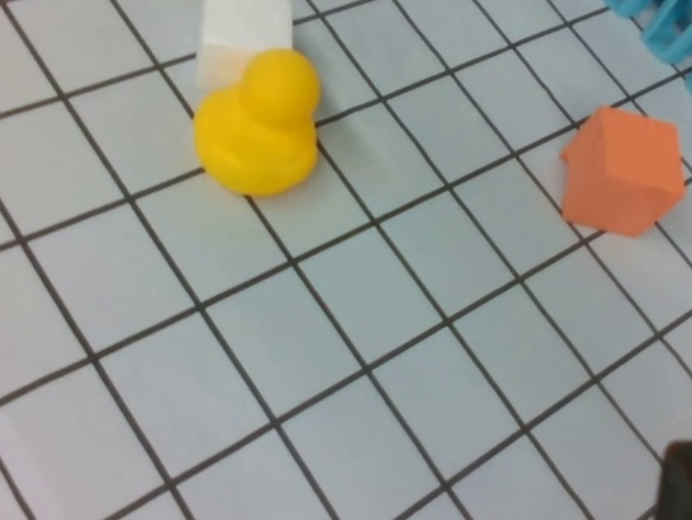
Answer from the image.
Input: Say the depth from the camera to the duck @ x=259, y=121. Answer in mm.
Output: 329 mm
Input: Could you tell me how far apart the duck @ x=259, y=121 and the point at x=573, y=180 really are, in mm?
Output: 137 mm
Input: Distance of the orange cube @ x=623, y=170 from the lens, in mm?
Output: 355 mm
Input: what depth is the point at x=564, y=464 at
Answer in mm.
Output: 329 mm
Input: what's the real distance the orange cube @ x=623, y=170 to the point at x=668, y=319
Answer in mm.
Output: 66 mm
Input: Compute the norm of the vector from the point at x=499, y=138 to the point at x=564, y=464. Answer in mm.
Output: 143 mm
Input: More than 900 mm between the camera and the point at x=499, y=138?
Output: No
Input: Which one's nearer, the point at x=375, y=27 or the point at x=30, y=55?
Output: The point at x=30, y=55
